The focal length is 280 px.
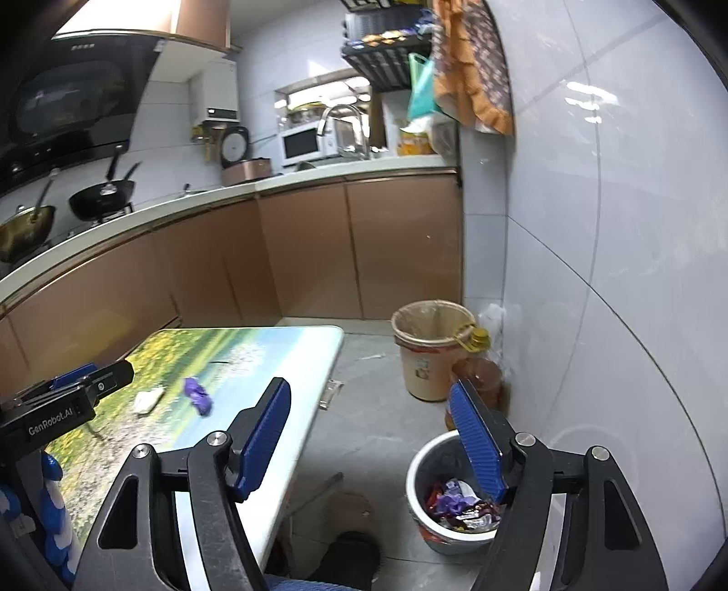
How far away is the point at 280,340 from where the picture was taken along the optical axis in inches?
20.98

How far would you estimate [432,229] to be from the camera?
3.490 feet

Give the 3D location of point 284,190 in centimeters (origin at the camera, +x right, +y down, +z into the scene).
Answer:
(-38.5, -53.6, 113.8)

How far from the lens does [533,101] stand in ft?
1.216

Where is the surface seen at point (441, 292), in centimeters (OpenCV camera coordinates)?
(30.2, -7.6, 118.0)

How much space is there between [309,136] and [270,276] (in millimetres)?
925

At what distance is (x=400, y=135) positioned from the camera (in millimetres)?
1328

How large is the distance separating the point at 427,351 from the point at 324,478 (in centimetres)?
48.7

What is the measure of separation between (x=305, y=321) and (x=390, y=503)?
1013 mm

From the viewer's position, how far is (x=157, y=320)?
2.360ft

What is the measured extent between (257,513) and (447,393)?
787 millimetres

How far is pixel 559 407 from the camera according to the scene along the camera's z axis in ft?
1.193

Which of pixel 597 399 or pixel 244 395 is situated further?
pixel 244 395

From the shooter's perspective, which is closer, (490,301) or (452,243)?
(490,301)

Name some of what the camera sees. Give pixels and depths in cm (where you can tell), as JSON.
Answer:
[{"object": "tiled wall", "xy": [614, 318]}, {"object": "beige lined bin", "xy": [430, 350], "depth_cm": 80.8}, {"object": "white trash bin", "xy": [426, 459], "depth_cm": 48.3}, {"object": "oil jug", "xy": [478, 378]}, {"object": "small packet", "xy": [331, 394]}]

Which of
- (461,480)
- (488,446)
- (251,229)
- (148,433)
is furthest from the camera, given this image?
(251,229)

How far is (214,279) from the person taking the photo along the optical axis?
0.975 meters

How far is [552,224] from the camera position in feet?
1.370
